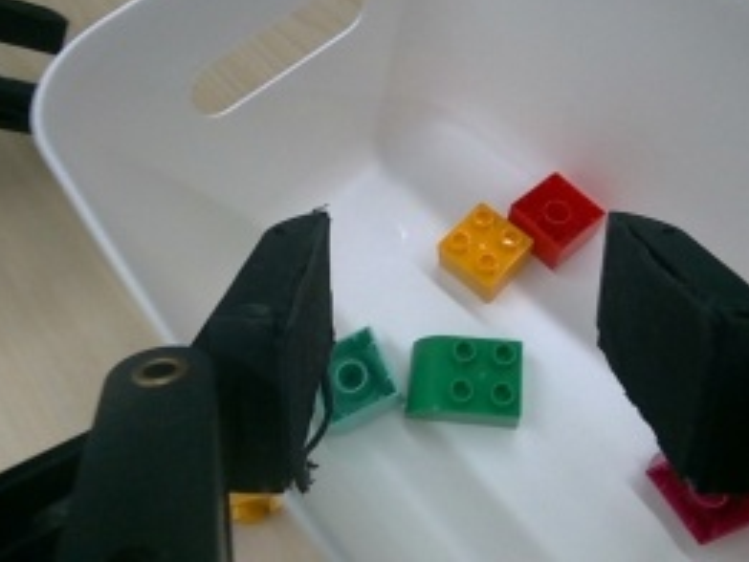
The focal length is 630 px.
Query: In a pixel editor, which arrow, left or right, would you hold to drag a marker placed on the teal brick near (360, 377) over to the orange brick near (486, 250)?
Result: right
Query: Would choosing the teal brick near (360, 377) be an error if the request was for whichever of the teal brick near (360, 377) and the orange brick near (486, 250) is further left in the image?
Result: no
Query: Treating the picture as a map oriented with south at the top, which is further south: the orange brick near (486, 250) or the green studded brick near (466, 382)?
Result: the orange brick
